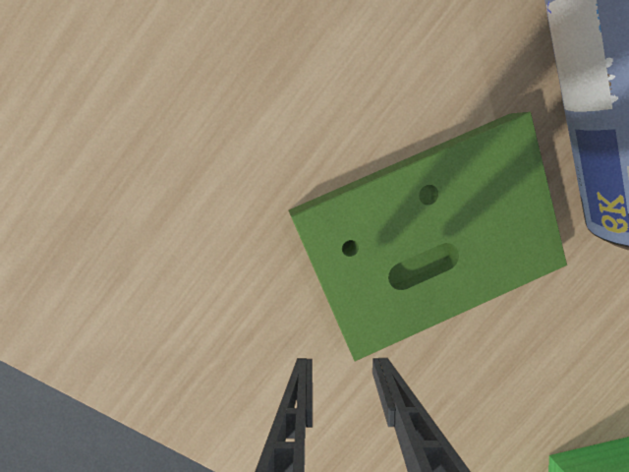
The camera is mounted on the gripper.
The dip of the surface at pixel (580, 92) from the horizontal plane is 84°.
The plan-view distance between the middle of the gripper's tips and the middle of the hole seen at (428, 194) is 0.066 metres.
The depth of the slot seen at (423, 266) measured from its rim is 0.009 metres.
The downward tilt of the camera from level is 74°.
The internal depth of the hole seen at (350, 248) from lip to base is 0.012 metres.
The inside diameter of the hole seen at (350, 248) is 0.007 metres.
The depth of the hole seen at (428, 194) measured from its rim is 0.004 metres.
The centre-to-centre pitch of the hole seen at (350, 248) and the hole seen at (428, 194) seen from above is 0.039 metres.
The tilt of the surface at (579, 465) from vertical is 0°.
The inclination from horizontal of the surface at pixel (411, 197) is 0°.
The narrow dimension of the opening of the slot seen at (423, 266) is 0.013 metres.
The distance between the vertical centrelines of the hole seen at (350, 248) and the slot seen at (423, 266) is 0.034 metres.
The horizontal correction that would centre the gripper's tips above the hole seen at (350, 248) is 0.029 metres.
